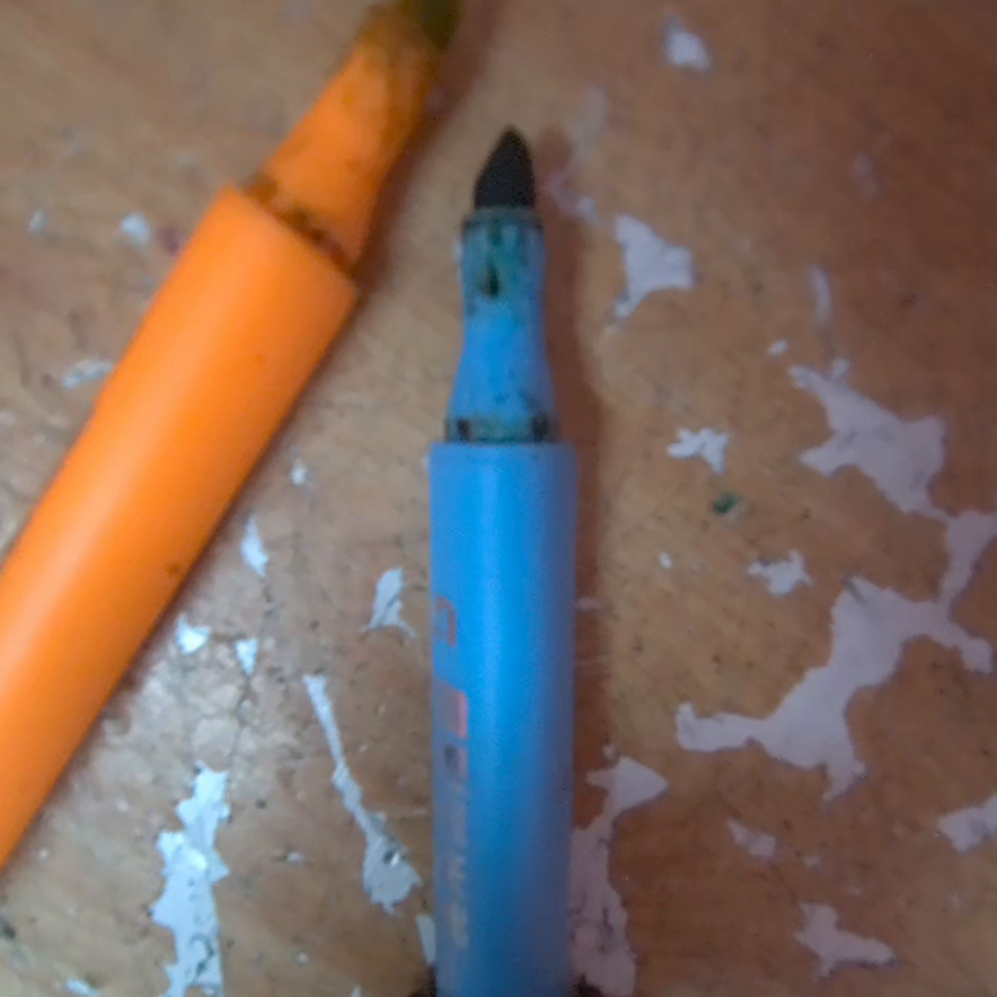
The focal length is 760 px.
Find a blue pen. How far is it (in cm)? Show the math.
Pixel: (502, 464)
Edge pixels: (433, 711), (572, 711)
Size in pixels = 572 − 433 = 139 px
Real size ≈ 1.4 cm
Depth = focal length × real size / size in pixels = 760 × 1.4 / 139 = 7.7 cm
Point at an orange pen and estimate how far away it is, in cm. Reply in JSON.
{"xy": [254, 299], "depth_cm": 6.8}
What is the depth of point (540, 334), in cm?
7.4
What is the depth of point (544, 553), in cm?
7.4
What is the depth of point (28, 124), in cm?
7.6
